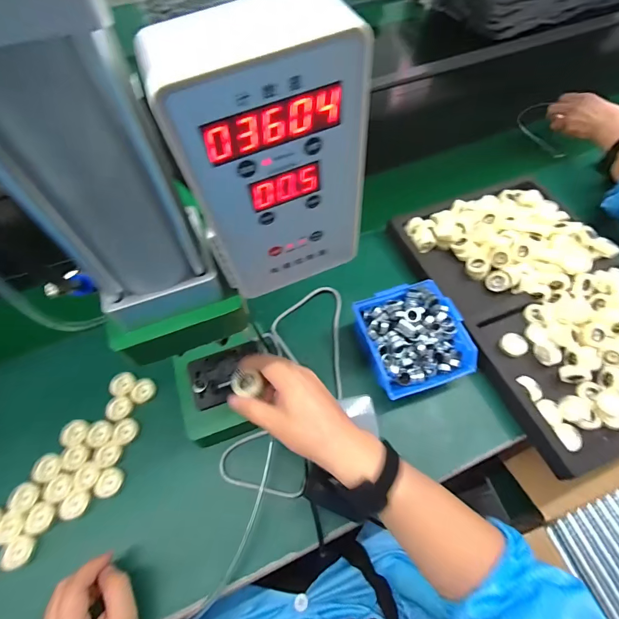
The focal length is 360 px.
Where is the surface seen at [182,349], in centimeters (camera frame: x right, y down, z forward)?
(-9.8, 3.1, 27.6)

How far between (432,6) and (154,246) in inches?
50.63

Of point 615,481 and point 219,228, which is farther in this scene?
point 615,481

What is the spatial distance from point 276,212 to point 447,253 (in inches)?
17.84

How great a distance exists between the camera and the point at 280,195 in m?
0.19

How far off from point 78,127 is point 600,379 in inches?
23.49

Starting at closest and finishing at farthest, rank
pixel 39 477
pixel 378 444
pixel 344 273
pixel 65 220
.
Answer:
1. pixel 65 220
2. pixel 378 444
3. pixel 39 477
4. pixel 344 273

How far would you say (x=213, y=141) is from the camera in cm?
15.3

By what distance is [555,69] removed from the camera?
1.25 metres

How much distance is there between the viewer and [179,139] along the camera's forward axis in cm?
14.6

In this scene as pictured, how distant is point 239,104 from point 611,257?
24.50 inches

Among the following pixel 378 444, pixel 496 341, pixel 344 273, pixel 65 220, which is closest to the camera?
pixel 65 220

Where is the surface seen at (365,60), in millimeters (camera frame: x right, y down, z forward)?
(23, -104, 148)

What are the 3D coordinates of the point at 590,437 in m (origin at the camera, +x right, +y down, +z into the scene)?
(0.345, 0.157, 0.439)

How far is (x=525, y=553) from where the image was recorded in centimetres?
32.4

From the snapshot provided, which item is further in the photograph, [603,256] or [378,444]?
[603,256]

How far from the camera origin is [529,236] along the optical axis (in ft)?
1.80

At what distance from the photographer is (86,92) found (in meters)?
0.14

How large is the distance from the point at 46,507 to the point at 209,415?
8.24 inches

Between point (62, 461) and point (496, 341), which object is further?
point (496, 341)

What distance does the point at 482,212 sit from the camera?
58.4 cm

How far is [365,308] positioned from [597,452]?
0.32m

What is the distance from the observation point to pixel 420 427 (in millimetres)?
470
